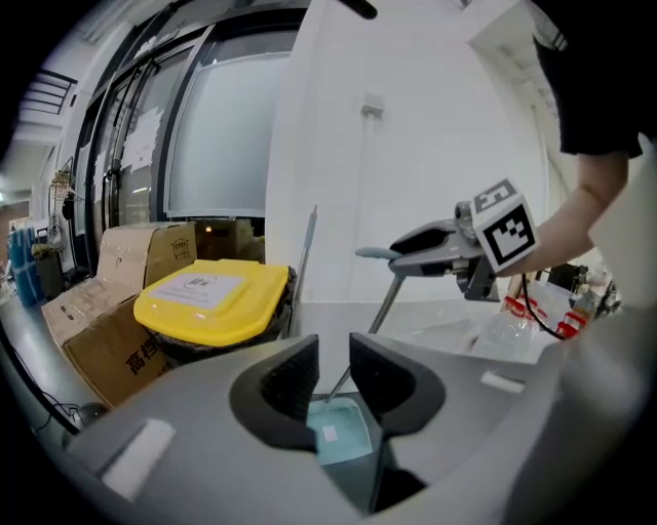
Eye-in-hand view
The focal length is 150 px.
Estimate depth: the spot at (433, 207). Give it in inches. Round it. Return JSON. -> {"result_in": 24}
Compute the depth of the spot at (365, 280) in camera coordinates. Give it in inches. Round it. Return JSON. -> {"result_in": 26}
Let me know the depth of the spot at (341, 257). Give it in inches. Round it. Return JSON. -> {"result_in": 25}
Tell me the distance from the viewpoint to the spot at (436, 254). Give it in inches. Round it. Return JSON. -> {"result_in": 7}
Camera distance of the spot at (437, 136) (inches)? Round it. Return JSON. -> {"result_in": 21}
